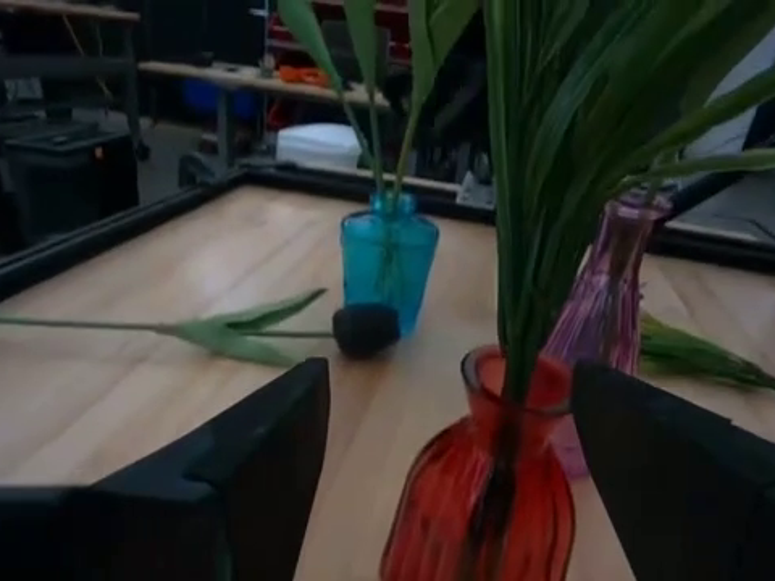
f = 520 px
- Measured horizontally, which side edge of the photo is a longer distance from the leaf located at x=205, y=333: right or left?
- right
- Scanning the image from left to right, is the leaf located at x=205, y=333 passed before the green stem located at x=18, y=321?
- no
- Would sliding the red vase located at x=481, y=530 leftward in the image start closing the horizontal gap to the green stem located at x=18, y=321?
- yes
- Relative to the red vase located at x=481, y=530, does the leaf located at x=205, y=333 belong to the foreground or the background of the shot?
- the background
